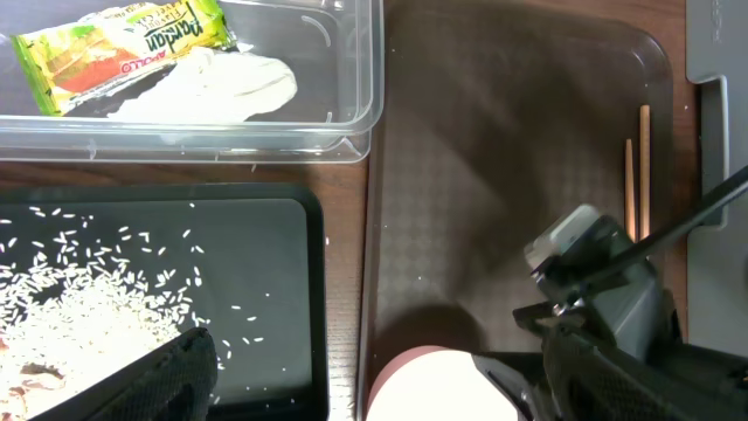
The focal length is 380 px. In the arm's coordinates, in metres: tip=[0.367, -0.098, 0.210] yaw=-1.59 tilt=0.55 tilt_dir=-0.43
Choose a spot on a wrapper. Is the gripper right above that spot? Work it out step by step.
Wrapper: at (117, 47)
Spot straight below the gripper: (310, 264)
Error right in the image: about -0.138 m
Error up in the image: about 0.151 m
Image right, in the arm's axes = (cos(yaw), sin(yaw)) = (cos(-1.59), sin(-1.59)) = (-0.019, -1.000)
Image up, in the arm's axes = (-sin(yaw), cos(yaw)) = (1.000, -0.019)
Move = error right * image right + error up * image up = -0.138 * (-0.019, -1.000) + 0.151 * (1.000, -0.019) = (0.154, 0.135) m
Target = tip + move = (0.367, -0.098) + (0.154, 0.135) = (0.521, 0.037) m
Distance to move = sqrt(0.154^2 + 0.135^2) = 0.205 m
Lined up (within 0.02 m)? 0.205 >= 0.02, so no
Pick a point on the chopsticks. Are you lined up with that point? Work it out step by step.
Chopsticks: at (645, 176)
Spot straight below the gripper: (310, 264)
Error right in the image: about 0.325 m
Error up in the image: about 0.084 m
Image right, in the arm's axes = (cos(yaw), sin(yaw)) = (cos(-1.59), sin(-1.59)) = (-0.019, -1.000)
Image up, in the arm's axes = (-sin(yaw), cos(yaw)) = (1.000, -0.019)
Move = error right * image right + error up * image up = 0.325 * (-0.019, -1.000) + 0.084 * (1.000, -0.019) = (0.078, -0.327) m
Target = tip + move = (0.367, -0.098) + (0.078, -0.327) = (0.445, -0.425) m
Distance to move = sqrt(0.078^2 + (-0.327)^2) = 0.336 m
Lined up (within 0.02 m)? 0.336 >= 0.02, so no
